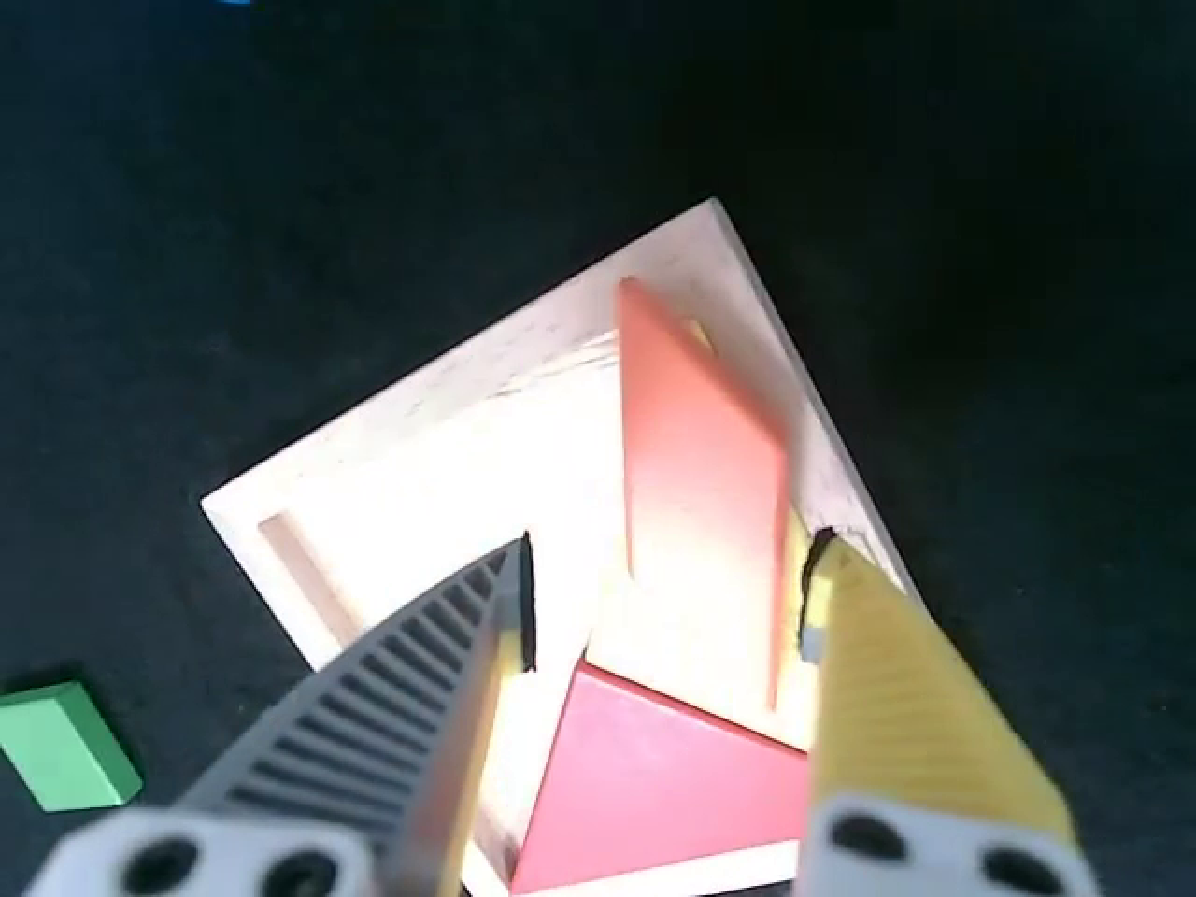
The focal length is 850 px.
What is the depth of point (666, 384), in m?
0.132
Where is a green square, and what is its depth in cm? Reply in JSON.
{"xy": [66, 742], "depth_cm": 23.4}
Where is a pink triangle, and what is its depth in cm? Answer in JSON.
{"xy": [656, 785], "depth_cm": 17.5}
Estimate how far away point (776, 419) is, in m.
0.139
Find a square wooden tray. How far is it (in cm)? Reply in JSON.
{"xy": [451, 382], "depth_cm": 15.7}
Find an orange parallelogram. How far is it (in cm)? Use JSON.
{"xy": [701, 468], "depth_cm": 13.6}
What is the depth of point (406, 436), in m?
0.167
